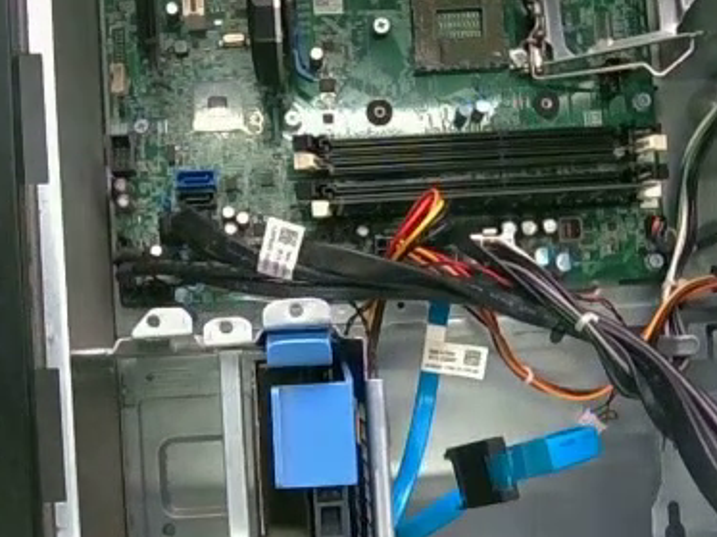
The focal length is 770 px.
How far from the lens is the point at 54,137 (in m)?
0.183

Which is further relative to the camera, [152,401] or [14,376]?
[152,401]

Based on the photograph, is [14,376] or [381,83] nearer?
[14,376]

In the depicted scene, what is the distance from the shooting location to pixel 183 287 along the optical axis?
0.323 metres

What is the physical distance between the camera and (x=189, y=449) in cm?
33.6

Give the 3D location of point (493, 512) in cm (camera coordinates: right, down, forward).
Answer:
(6.2, 11.3, 34.8)

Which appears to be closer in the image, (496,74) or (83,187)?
(83,187)

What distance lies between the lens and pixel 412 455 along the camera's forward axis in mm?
284

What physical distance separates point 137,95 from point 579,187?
0.638 ft

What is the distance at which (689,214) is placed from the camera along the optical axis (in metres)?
0.351

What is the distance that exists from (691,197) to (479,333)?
0.111 metres

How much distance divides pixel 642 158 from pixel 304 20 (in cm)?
15.9

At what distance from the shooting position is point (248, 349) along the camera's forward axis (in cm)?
19.5

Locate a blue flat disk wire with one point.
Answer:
(554, 451)

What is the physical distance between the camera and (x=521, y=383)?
0.353 metres

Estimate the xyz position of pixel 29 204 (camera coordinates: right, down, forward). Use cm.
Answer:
(-7.8, -1.5, 17.8)

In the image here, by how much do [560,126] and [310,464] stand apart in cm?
22.2

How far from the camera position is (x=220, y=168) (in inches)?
13.24
